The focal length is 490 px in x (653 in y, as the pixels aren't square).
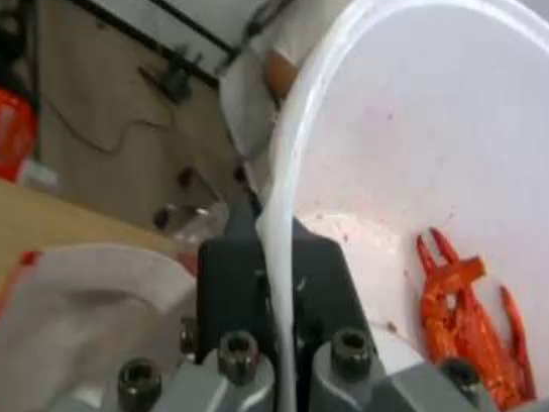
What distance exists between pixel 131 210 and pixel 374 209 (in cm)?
193.6

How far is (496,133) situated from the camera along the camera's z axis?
242mm

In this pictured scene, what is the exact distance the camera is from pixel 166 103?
278.7 centimetres

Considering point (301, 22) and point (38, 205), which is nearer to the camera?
point (38, 205)

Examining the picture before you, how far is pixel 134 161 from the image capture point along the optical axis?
7.511 feet

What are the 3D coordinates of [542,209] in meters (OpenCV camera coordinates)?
(0.130, 0.002, 0.255)

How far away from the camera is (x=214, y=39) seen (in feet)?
10.136

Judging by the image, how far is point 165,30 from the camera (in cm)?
292.8

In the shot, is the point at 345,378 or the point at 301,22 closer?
the point at 345,378

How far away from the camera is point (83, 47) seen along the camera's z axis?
248.4 centimetres

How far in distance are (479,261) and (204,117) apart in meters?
2.845

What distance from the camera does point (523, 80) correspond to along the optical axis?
8.94 inches

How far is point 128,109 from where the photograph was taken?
2.495 m

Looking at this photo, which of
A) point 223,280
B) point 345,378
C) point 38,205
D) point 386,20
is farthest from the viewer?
point 38,205

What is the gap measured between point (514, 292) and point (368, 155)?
0.341 feet

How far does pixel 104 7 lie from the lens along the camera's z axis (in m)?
2.711

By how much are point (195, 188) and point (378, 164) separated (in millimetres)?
2330

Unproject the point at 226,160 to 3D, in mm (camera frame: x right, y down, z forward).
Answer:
(-290, -207, 2911)

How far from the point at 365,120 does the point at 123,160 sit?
215.0 cm

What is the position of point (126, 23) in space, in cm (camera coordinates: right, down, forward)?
(-86.8, -80.4, 281.2)

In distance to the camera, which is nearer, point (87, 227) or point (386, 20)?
point (386, 20)

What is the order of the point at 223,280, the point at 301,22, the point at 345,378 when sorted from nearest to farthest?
the point at 345,378 < the point at 223,280 < the point at 301,22

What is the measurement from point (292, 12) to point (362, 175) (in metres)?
1.791
